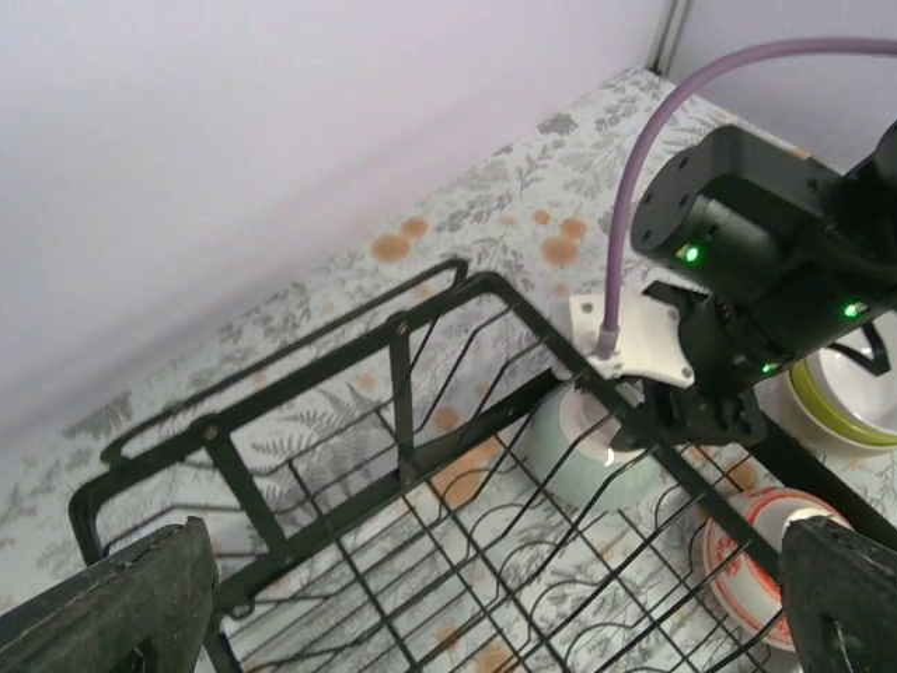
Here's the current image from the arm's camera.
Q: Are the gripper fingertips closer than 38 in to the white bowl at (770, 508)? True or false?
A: True
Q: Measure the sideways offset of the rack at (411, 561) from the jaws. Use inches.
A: 2 in to the left
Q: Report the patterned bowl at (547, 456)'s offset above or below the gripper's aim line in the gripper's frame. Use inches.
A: 8 in down
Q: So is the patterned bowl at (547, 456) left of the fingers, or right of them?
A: Right
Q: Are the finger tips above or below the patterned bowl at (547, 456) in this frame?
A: Below
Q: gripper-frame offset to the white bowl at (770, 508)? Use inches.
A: 8 in to the right / 9 in down / 10 in forward
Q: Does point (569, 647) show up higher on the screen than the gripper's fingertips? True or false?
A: False
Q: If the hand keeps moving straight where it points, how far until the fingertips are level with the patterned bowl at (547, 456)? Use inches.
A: 12 in
